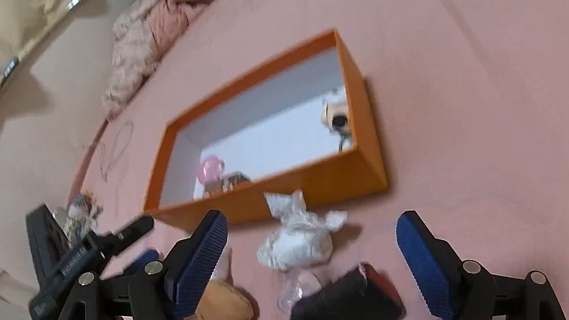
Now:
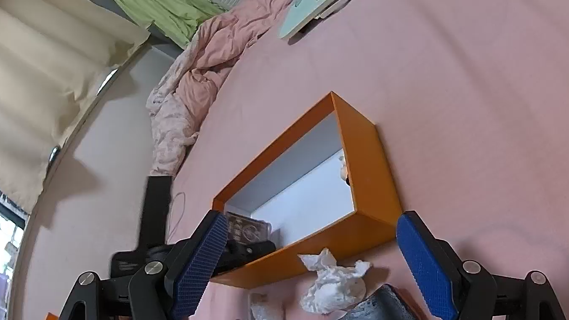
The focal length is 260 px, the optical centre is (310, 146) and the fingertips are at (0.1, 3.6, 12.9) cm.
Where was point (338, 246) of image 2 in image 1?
[310, 191]
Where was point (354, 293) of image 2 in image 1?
[322, 250]
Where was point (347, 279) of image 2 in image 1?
[320, 229]
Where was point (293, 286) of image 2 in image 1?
[246, 231]
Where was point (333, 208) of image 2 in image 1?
[309, 151]
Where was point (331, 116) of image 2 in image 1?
[326, 53]
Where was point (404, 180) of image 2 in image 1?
[392, 136]
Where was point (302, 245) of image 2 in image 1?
[270, 183]
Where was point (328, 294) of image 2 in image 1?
[292, 247]
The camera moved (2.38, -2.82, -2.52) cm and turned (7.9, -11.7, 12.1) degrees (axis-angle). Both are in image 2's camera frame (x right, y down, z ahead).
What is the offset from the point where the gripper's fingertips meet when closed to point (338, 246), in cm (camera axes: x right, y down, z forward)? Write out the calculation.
In image 1: (310, 191)
Lens distortion: small
Without the rotation = (310, 191) rotated by (-7.9, 11.7, -12.1) degrees = (379, 224)
Shift in x = 379 - 338 = 41 px
Pixels from centre = 379 - 310 = 69 px
Depth = (focal length * move right - pixels from centre * move ahead) / shift = (260 * 2.38 - 69 * (-2.52)) / 41 = (618.8 - (-173.88)) / 41 = 792.68 / 41 = 19.3 cm
Right of the camera ~ 2.2 cm
Down from the camera ~ 8.0 cm
From the fingertips = (right, down, depth) - fingertips = (2.2, 8.0, 19.3) - (0.1, 3.6, 12.9) = (2.1, 4.4, 6.4) cm
If I closed now, would that point be between the fingertips? no
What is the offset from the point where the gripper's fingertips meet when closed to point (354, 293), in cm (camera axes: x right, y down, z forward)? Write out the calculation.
In image 1: (322, 250)
Lens distortion: too large to triangulate
Depth by eye ~ 17.8 cm
Right of the camera ~ 3.5 cm
Down from the camera ~ 11.6 cm
From the fingertips = (right, down, depth) - fingertips = (3.5, 11.6, 17.8) - (0.1, 3.6, 12.9) = (3.4, 8.0, 4.9) cm
If I closed now, would that point be between the fingertips? no
